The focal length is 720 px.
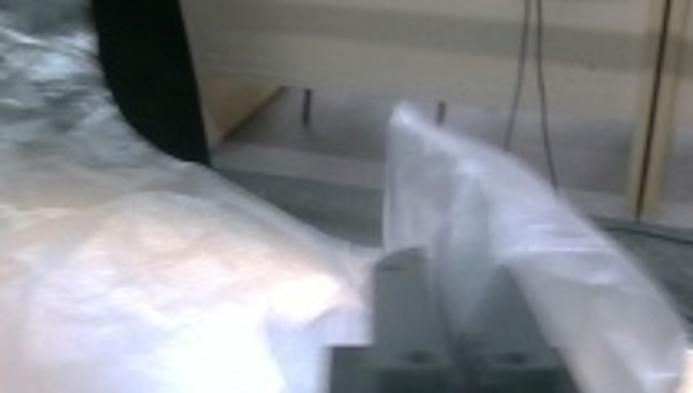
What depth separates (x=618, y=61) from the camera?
138.8 centimetres

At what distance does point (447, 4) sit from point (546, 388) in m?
1.47

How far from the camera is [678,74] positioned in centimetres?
135.6

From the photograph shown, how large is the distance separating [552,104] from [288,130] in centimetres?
88.7

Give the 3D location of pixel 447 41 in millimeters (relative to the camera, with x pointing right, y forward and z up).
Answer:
(211, 1516, 319)

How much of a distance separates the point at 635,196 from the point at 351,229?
642mm

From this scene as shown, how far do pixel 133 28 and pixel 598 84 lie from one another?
0.91 m

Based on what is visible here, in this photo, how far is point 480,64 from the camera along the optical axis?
4.955 feet

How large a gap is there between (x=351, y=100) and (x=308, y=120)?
0.16 meters

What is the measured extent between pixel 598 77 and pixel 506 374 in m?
1.45

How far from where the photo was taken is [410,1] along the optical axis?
4.938ft

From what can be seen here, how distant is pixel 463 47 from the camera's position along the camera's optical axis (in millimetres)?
1510

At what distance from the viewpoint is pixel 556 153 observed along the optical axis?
5.946ft

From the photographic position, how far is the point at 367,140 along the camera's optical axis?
2.03 meters

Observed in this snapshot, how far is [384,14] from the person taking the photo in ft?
5.08

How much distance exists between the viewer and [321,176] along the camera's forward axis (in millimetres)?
1922

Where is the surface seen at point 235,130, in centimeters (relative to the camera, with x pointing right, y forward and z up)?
(-32.7, 218.9, 19.3)

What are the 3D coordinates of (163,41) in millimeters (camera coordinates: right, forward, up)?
(-352, 1432, 296)
